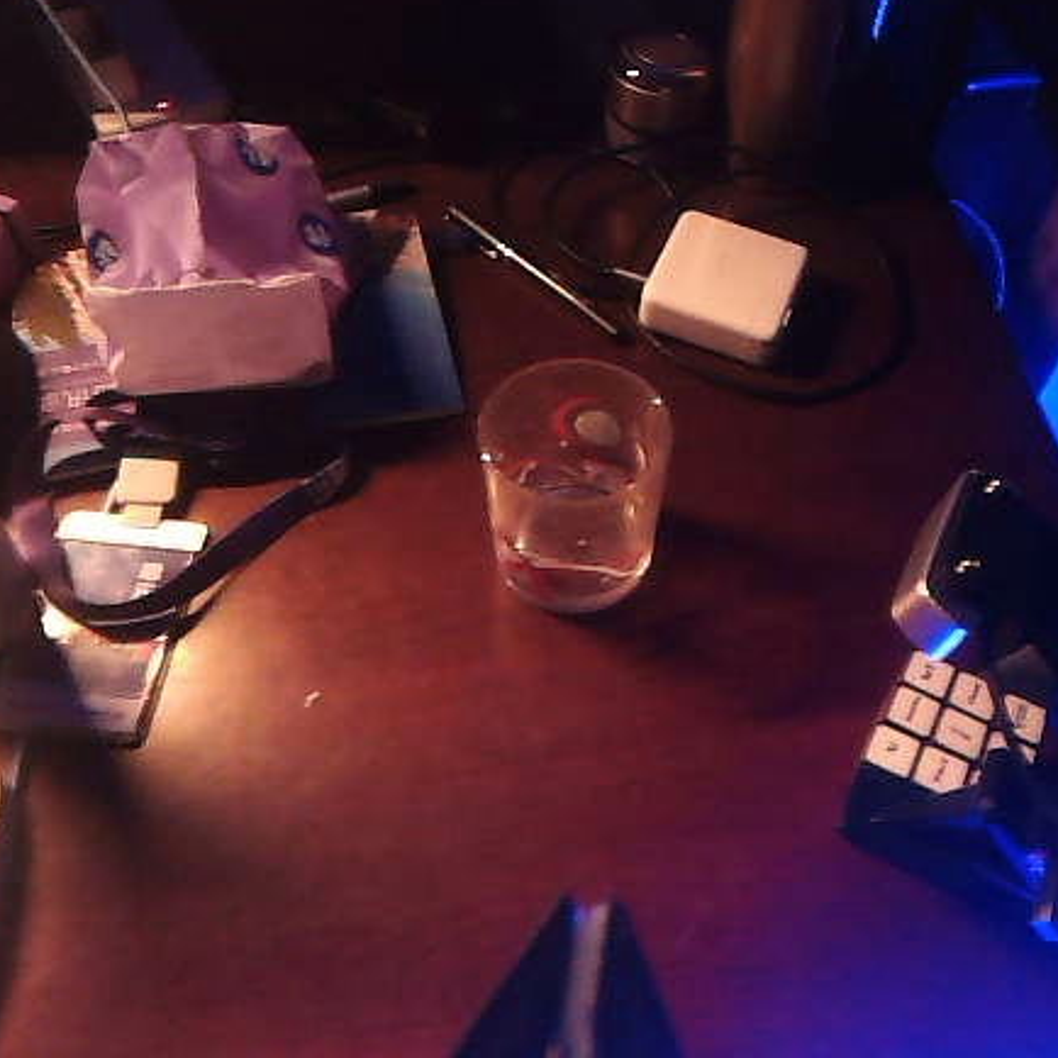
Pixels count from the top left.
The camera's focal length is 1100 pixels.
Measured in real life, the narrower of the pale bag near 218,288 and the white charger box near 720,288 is the white charger box.
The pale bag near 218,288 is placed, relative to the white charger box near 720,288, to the left in this shot.
